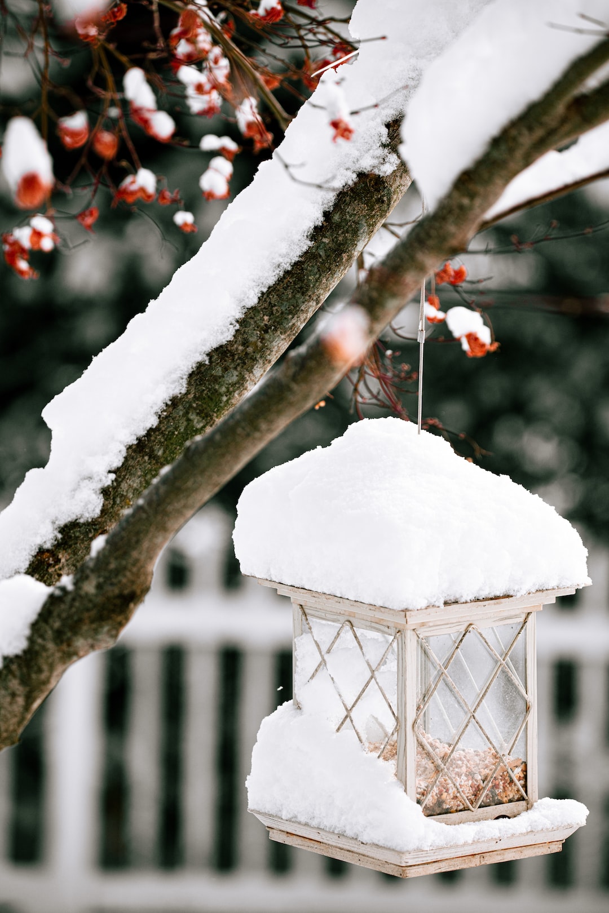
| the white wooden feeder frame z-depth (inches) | 37.2 |
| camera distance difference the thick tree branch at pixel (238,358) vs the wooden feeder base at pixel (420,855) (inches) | 6.2 |
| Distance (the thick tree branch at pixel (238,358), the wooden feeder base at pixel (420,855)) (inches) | 16.3 |
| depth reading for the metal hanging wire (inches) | 40.0 |
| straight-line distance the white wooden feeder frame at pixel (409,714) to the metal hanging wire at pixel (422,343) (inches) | 11.3 |
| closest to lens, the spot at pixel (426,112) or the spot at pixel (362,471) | spot at pixel (426,112) |
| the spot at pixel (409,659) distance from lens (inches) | 36.7 |
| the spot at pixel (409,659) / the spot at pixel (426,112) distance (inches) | 15.2 |
